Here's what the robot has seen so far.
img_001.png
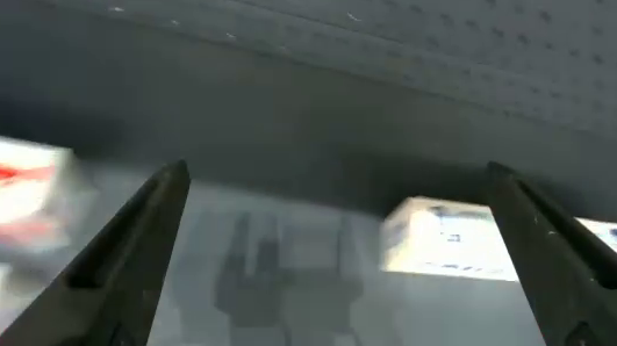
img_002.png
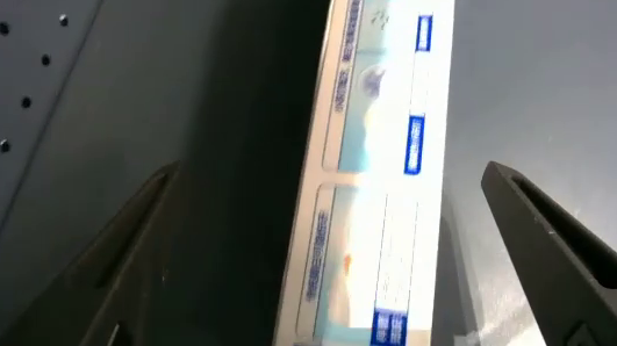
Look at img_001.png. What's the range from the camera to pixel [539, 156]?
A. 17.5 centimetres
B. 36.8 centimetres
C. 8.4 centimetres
B
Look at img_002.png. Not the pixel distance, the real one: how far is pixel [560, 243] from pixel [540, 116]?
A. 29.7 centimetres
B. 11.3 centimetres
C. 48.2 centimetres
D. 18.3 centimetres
B
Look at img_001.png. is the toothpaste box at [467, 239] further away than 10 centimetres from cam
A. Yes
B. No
A
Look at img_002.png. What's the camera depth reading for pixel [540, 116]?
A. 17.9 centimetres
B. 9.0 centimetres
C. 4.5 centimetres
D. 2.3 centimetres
A
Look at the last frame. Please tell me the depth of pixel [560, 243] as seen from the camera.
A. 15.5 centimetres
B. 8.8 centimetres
B
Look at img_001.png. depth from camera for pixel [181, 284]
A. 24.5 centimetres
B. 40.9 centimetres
A
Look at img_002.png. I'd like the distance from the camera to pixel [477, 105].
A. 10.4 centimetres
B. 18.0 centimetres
B
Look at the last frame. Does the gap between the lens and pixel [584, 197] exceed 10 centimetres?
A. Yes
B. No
A
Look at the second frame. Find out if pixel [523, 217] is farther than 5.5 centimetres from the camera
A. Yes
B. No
A
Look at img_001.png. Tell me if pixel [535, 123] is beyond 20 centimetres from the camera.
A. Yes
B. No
A
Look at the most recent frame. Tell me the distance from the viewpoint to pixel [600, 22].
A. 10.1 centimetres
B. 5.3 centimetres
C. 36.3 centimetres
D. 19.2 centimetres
D
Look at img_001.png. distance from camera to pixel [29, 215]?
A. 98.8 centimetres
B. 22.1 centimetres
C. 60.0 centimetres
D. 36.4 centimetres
B
